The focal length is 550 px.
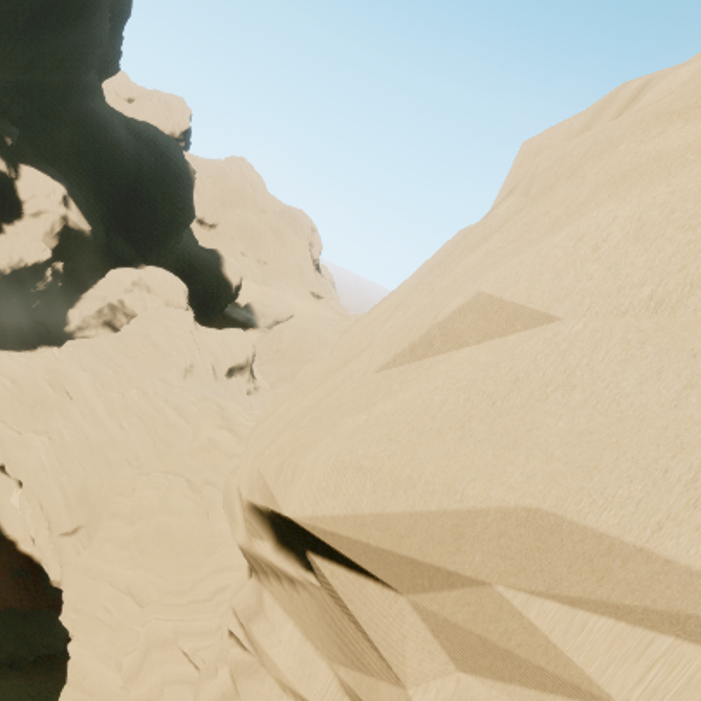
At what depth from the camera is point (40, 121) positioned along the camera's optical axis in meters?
66.0

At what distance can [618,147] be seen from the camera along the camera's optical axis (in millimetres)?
4024

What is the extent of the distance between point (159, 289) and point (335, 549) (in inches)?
2783

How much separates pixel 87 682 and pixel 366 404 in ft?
47.5

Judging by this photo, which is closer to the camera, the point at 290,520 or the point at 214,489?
the point at 290,520

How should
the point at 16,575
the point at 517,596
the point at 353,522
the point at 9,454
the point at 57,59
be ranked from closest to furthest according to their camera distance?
the point at 517,596
the point at 353,522
the point at 16,575
the point at 9,454
the point at 57,59

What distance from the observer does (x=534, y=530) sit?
306cm

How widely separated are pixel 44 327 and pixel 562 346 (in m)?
72.0

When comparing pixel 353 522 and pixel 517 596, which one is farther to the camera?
pixel 353 522

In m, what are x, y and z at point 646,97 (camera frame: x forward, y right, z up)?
(4.78, 2.21, 1.88)

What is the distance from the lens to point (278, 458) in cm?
491

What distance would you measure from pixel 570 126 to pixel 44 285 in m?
64.5

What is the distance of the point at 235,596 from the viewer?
728 centimetres

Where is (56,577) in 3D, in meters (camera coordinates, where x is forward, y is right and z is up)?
(32.53, -19.20, -14.84)

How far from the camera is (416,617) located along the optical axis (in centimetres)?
389

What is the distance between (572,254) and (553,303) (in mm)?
328

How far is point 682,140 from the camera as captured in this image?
3734 millimetres

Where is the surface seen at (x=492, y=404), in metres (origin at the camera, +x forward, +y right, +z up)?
(3.54, 0.86, -0.36)

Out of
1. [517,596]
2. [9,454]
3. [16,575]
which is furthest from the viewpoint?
[9,454]

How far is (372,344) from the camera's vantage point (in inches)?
205

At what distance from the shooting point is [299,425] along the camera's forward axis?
5078 mm

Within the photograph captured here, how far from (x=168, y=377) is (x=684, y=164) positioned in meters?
46.6

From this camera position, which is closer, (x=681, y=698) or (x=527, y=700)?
(x=681, y=698)
